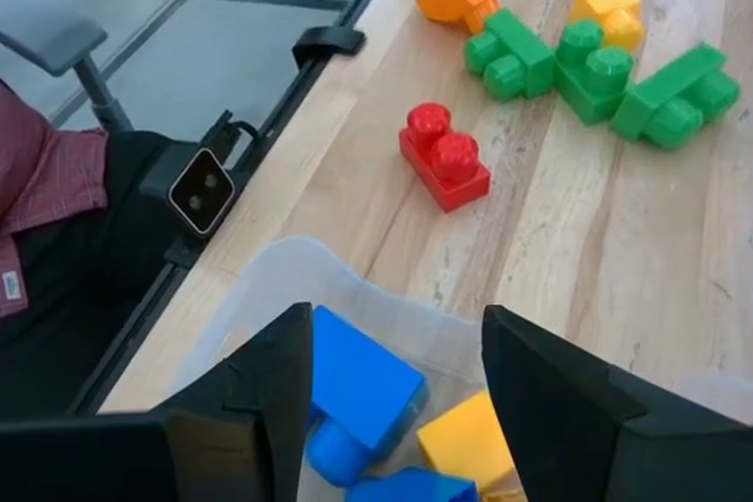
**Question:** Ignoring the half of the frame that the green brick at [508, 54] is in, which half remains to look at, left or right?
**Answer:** left

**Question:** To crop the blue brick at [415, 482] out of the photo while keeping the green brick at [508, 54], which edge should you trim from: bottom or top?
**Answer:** bottom

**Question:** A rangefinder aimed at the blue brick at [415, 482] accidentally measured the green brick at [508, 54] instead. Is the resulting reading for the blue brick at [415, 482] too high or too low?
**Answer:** too high

